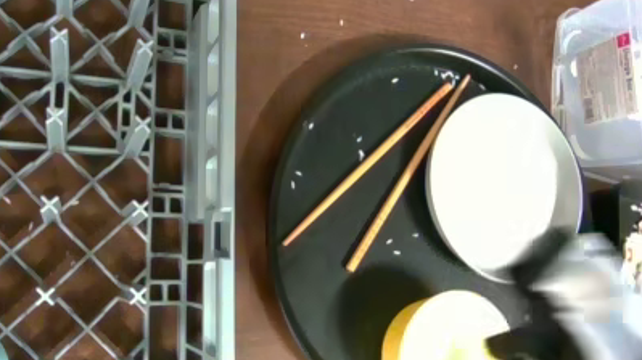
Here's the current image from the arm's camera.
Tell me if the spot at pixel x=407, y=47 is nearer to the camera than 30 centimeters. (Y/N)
N
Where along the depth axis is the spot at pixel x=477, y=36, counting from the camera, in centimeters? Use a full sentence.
The spot at pixel x=477, y=36 lies at roughly 58.4 centimeters from the camera.
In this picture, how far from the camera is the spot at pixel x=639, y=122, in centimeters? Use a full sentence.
The spot at pixel x=639, y=122 has a depth from the camera of 53.9 centimeters.
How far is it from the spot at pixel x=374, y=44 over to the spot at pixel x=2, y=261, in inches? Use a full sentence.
Taking depth into account, the spot at pixel x=374, y=44 and the spot at pixel x=2, y=261 are 14.9 inches apart.
